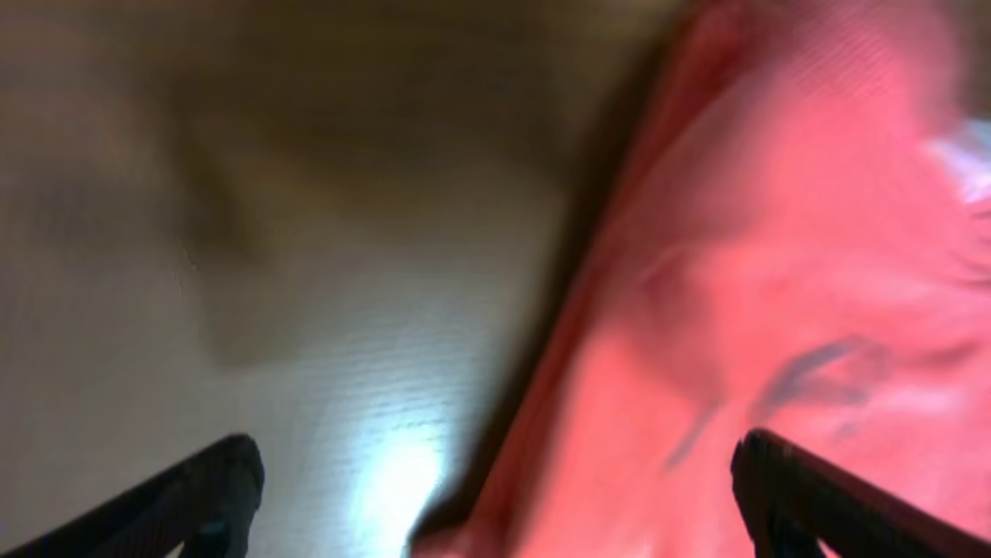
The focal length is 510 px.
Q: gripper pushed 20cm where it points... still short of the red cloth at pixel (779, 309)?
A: no
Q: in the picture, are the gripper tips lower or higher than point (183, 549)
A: higher
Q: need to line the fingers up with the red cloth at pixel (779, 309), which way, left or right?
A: right
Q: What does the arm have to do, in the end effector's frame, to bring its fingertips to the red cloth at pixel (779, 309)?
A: right 10.9cm, down 2.3cm, forward 9.8cm
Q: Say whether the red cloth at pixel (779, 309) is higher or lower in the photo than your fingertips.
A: higher
